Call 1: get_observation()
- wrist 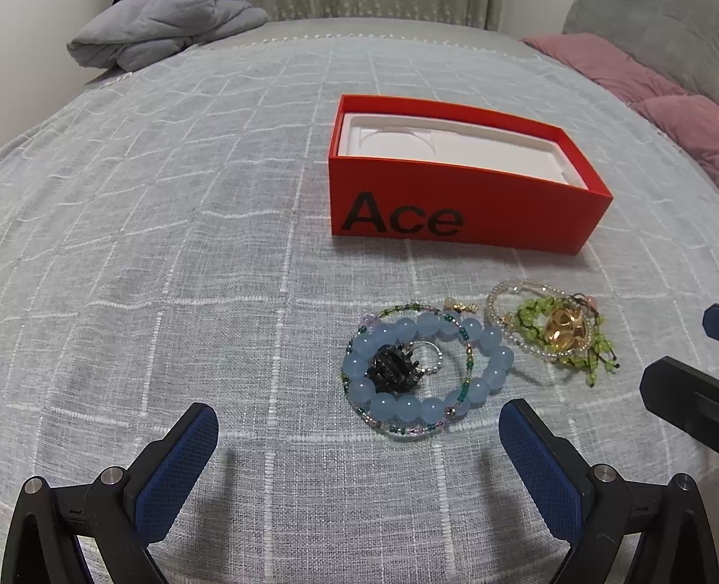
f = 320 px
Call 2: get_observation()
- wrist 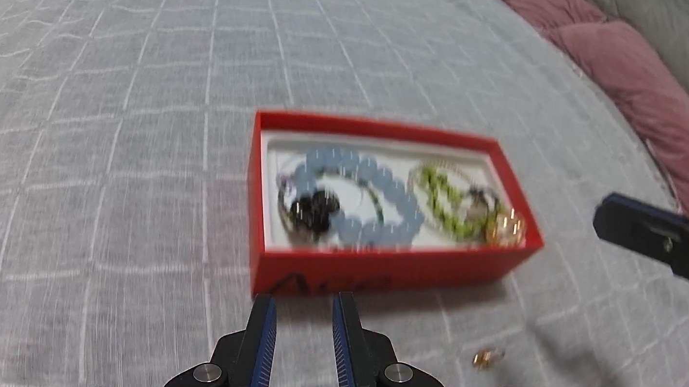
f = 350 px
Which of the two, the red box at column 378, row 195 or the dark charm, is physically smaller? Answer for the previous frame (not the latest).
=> the dark charm
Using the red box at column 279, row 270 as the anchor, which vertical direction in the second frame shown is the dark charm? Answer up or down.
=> up
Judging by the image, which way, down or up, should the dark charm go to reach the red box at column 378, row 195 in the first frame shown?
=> up
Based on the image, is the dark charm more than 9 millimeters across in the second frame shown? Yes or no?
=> yes
